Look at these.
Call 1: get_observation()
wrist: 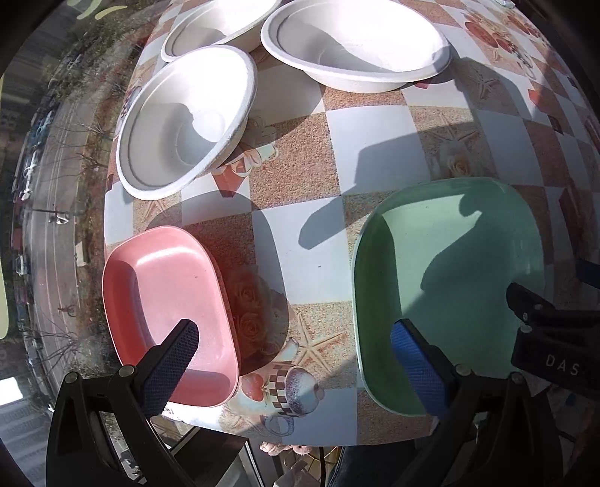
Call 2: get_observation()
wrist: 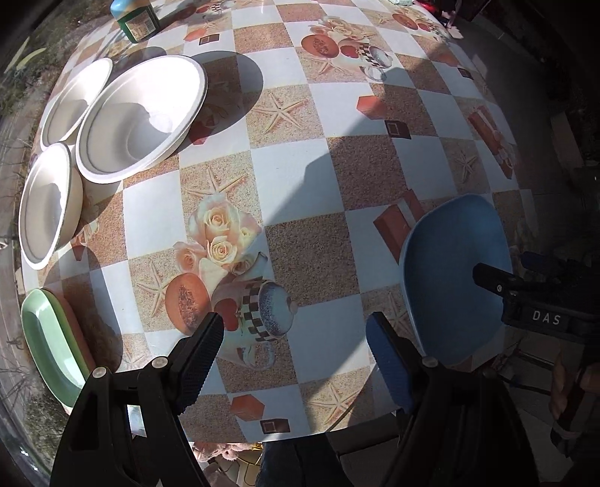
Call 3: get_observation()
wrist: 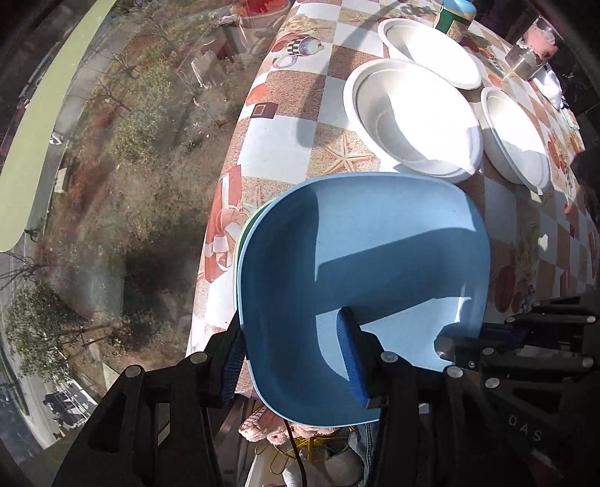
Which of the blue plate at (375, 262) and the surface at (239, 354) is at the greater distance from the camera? blue plate at (375, 262)
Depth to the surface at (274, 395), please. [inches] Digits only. 3.9
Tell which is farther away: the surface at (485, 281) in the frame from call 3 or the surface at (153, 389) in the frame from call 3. surface at (485, 281) in the frame from call 3
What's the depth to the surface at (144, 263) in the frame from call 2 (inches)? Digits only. 7.6
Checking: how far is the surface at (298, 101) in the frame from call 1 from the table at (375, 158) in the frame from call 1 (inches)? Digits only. 2.8
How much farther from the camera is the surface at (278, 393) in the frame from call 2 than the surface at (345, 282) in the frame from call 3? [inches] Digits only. 3.5
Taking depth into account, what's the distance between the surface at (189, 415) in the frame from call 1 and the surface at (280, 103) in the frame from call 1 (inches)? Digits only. 11.6
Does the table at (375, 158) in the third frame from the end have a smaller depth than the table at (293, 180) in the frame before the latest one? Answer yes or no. Yes.
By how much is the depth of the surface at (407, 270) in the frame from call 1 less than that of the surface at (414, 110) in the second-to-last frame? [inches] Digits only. 3.6
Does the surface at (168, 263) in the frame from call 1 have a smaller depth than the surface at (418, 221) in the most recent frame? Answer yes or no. No.
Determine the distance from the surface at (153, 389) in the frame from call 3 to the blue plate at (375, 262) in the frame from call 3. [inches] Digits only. 4.1
